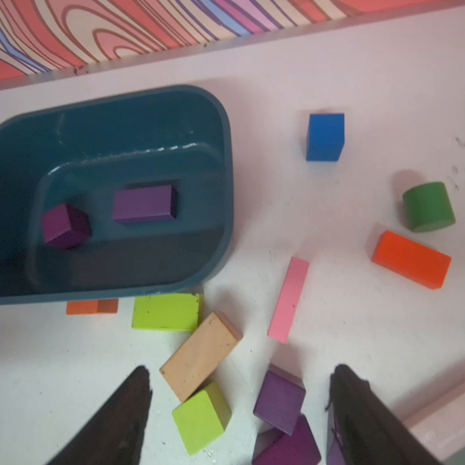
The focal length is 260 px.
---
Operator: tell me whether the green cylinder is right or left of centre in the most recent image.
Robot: Right.
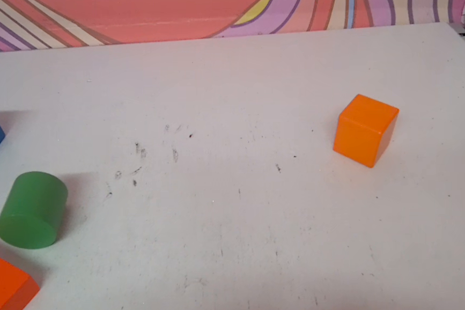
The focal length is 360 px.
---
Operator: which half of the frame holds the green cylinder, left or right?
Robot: Left.
